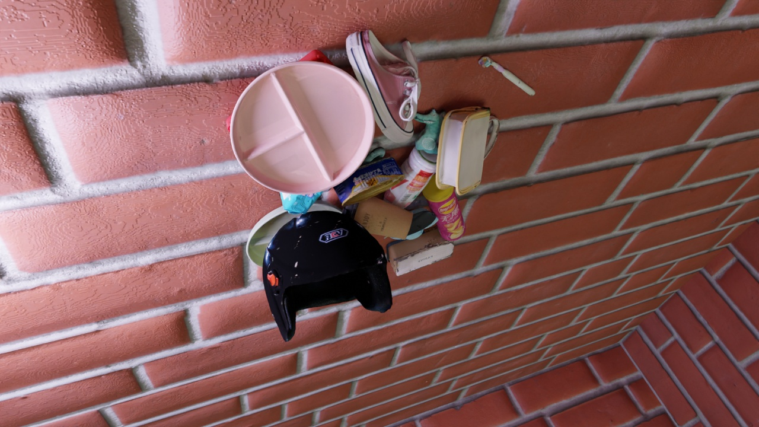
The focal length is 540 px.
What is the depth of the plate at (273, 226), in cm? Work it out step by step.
Opposite edges: (250, 260), (331, 205)
True size across the line of sight ≈ 21.3 cm
Size in the image = √((331 - 250)² + (260 - 205)²) = 98 px
Depth = focal length · true size / size in the image = 540 · 21.3 / 98 = 117.4 cm
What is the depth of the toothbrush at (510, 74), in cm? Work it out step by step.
Opposite edges: (479, 58), (535, 92)
True size across the line of sight ≈ 12.7 cm
Size in the image = √((535 - 479)² + (92 - 58)²) = 66 px
Depth = focal length · true size / size in the image = 540 · 12.7 / 66 = 103.9 cm
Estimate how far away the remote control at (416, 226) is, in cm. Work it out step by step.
Opposite edges: (391, 237), (437, 218)
True size across the line of sight ≈ 11.1 cm
Size in the image = √((437 - 391)² + (237 - 218)²) = 50 px
Depth = focal length · true size / size in the image = 540 · 11.1 / 50 = 119.9 cm
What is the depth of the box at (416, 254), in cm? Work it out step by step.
Opposite edges: (391, 265), (452, 242)
True size across the line of sight ≈ 17.0 cm
Size in the image = √((452 - 391)² + (265 - 242)²) = 65 px
Depth = focal length · true size / size in the image = 540 · 17.0 / 65 = 141.2 cm
